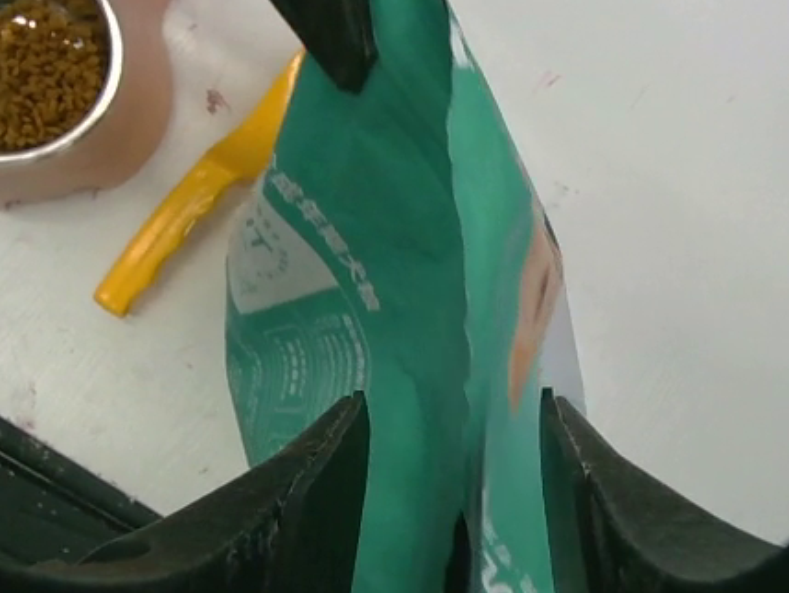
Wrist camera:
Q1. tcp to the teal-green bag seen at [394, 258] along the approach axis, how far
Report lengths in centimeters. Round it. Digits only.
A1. 5

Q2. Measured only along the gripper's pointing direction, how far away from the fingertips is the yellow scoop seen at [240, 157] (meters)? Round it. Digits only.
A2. 0.26

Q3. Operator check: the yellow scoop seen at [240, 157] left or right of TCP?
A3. left

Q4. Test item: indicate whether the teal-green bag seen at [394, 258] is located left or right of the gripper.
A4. left

